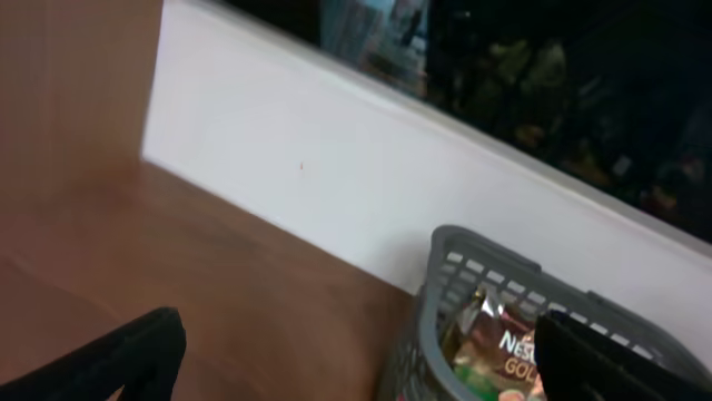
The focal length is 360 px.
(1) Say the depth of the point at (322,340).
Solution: 0.633 meters
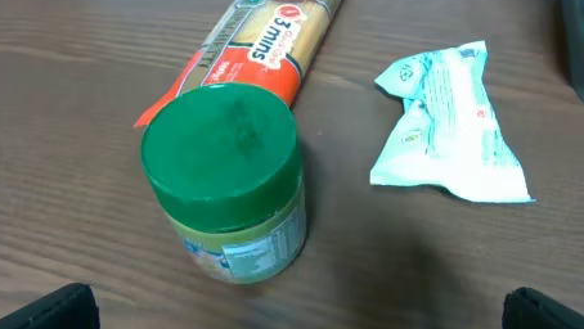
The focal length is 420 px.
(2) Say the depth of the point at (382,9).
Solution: 0.368 meters
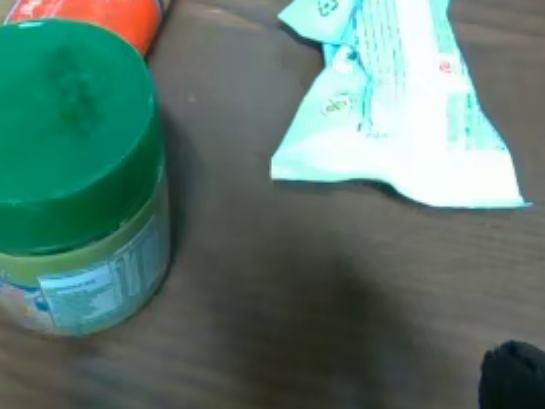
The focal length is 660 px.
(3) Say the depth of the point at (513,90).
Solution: 0.294 meters
